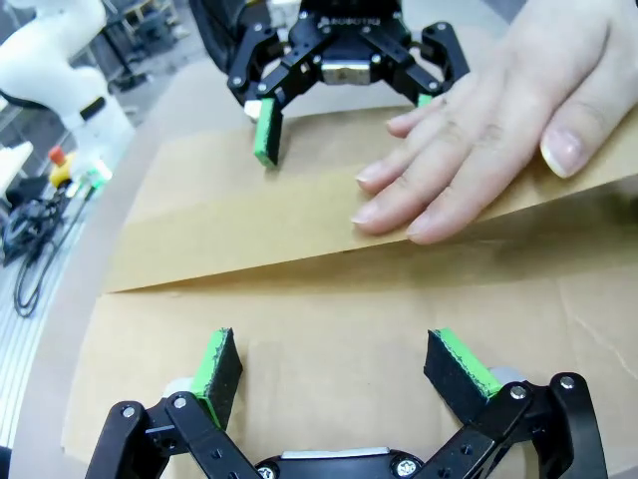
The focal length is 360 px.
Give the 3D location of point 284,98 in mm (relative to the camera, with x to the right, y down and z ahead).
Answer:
(-22, -92, 215)

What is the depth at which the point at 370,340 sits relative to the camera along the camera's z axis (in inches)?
5.77

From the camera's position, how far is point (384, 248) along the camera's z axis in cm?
17.8

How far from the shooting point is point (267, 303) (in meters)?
0.173

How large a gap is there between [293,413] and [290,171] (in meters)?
0.139

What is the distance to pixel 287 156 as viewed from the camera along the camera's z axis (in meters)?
0.227

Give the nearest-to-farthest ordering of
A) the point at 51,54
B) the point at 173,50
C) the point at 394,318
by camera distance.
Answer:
the point at 394,318 < the point at 51,54 < the point at 173,50

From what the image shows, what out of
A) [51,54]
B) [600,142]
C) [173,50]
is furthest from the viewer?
[173,50]

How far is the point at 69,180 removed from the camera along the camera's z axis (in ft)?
2.257

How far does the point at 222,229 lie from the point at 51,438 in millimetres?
284

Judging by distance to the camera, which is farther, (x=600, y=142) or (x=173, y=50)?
(x=173, y=50)

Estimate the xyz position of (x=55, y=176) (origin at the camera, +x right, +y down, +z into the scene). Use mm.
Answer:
(-630, -166, 694)

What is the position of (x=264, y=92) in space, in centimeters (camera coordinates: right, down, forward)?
(-3.3, -9.2, 20.4)

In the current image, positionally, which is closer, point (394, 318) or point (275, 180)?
point (394, 318)

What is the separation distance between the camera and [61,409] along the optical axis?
0.850 feet

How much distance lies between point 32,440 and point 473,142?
43.1cm

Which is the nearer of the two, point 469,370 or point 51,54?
point 469,370

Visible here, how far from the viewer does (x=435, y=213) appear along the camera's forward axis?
0.127m

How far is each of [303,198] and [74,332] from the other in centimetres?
30.2

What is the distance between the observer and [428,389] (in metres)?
0.129

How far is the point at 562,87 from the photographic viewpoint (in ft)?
0.312

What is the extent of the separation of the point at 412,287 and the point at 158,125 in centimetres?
50.2

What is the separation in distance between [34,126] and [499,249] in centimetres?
346.3
